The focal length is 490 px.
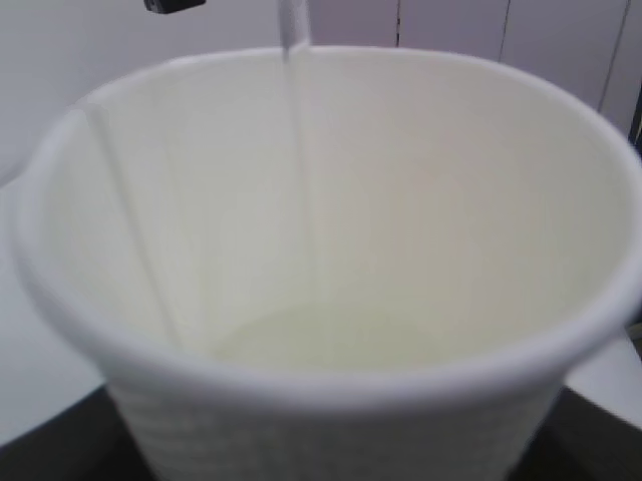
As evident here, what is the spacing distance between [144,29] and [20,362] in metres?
0.530

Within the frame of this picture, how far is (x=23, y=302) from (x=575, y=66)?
2359mm

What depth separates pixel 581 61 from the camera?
216.1 centimetres

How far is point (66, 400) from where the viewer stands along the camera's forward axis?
297mm

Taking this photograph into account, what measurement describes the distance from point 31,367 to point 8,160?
0.350 metres

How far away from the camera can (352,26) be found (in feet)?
6.410

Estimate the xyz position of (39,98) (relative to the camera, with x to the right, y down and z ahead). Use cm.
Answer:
(-33.8, -15.1, 59.8)

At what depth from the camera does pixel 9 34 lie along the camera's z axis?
1.811ft

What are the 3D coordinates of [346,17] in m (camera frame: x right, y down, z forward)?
(0.099, -0.805, 1.930)

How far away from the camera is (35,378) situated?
1.025 ft

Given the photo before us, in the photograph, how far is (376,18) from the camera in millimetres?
1955

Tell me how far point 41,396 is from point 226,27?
696 mm

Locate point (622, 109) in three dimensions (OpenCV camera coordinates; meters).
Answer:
(1.386, -0.528, 2.291)

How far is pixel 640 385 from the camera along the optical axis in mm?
298

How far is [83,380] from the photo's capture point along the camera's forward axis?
311 mm

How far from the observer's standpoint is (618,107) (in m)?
2.287
